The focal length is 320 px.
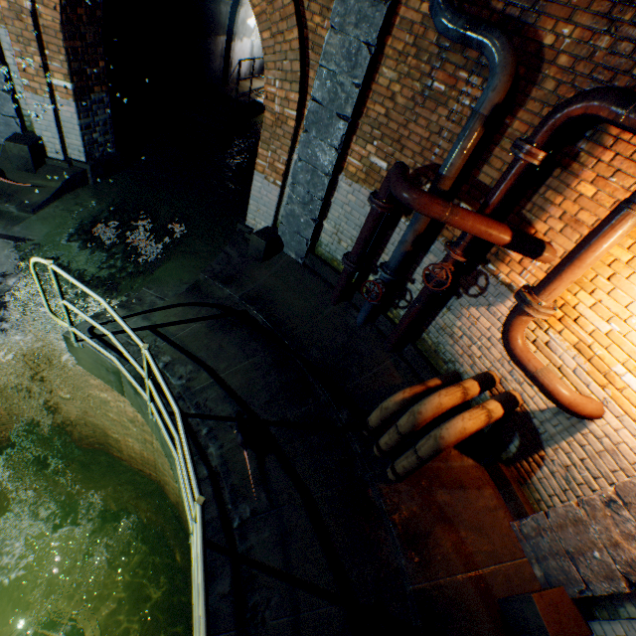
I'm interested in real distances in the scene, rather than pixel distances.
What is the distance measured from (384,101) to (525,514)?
17.0 feet

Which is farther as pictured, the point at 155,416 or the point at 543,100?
the point at 155,416

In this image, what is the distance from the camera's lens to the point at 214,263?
5617 mm

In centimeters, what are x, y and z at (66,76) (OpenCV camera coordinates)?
(-412, -396, 520)

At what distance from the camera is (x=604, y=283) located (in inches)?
115

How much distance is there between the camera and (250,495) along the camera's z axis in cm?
342

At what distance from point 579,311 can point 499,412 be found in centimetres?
128

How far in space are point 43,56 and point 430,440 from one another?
25.6ft

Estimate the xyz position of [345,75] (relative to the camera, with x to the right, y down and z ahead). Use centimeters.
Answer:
(34, -306, 401)

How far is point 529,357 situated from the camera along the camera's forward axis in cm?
319

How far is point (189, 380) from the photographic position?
4109 millimetres

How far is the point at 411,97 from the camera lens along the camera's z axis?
3.86 metres

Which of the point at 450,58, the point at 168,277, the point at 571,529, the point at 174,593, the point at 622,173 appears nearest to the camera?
the point at 622,173

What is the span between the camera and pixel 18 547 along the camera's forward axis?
10070mm

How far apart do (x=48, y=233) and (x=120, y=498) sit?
29.8ft

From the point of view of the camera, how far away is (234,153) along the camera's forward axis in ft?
32.9

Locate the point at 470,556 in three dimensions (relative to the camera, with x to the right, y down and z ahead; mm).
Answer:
(1664, 2596, 3469)

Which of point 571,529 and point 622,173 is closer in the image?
point 622,173

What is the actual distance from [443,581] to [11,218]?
7771 mm

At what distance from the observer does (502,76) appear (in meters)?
2.94

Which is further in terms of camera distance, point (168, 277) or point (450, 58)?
point (168, 277)

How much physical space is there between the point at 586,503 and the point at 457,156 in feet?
11.8

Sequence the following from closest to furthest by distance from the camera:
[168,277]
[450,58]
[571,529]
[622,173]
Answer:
1. [622,173]
2. [571,529]
3. [450,58]
4. [168,277]
